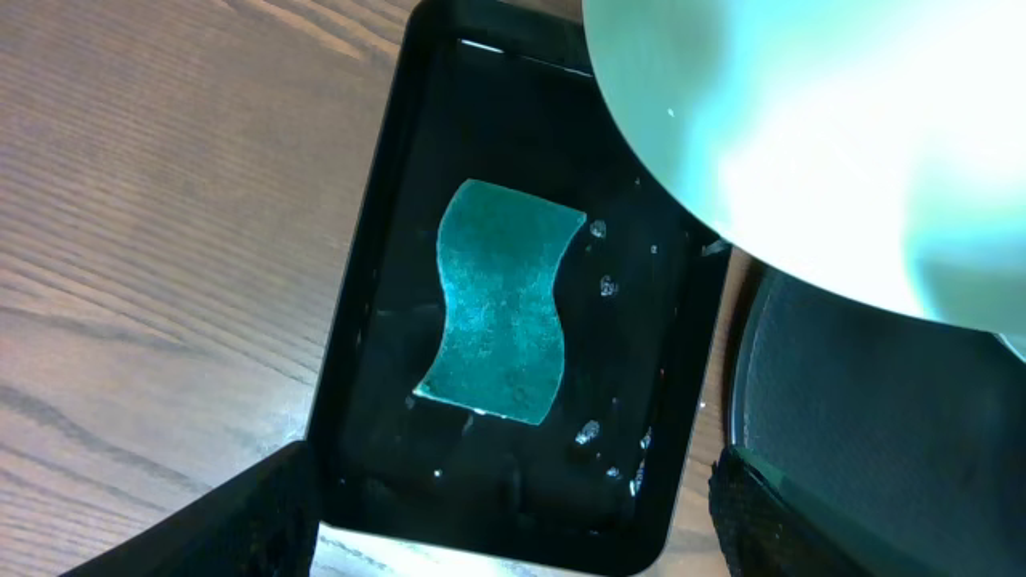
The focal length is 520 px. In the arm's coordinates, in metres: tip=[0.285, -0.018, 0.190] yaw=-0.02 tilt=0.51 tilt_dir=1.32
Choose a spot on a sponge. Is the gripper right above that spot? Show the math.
Sponge: at (504, 302)
Spot straight below the gripper: (468, 362)
Offset right in the picture ≈ 0.020 m
Offset up in the picture ≈ 0.034 m
Picture right, in the arm's axes = (cos(yaw), sin(yaw)) = (cos(-0.02), sin(-0.02)) = (1.000, -0.020)
Picture up, in the arm's axes = (-sin(yaw), cos(yaw)) = (0.020, 1.000)
Move = offset right * picture right + offset up * picture up = 0.020 * (1.000, -0.020) + 0.034 * (0.020, 1.000) = (0.021, 0.034) m
Goal = tip + move = (0.285, -0.018) + (0.021, 0.034) = (0.306, 0.016) m
Length of the move = sqrt(0.021^2 + 0.034^2) = 0.040 m
Lined up (within 0.02 m)? 0.040 >= 0.02, so no
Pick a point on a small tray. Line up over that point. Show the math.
Small tray: at (359, 289)
Spot straight below the gripper: (468, 362)
Offset right in the picture ≈ -0.058 m
Offset up in the picture ≈ 0.040 m
Picture right, in the arm's axes = (cos(yaw), sin(yaw)) = (cos(-0.02), sin(-0.02)) = (1.000, -0.020)
Picture up, in the arm's axes = (-sin(yaw), cos(yaw)) = (0.020, 1.000)
Move = offset right * picture right + offset up * picture up = -0.058 * (1.000, -0.020) + 0.040 * (0.020, 1.000) = (-0.057, 0.041) m
Goal = tip + move = (0.285, -0.018) + (-0.057, 0.041) = (0.228, 0.023) m
Length of the move = sqrt((-0.057)^2 + 0.041^2) = 0.070 m
Already lined up (within 0.02 m)? 0.070 >= 0.02, so no
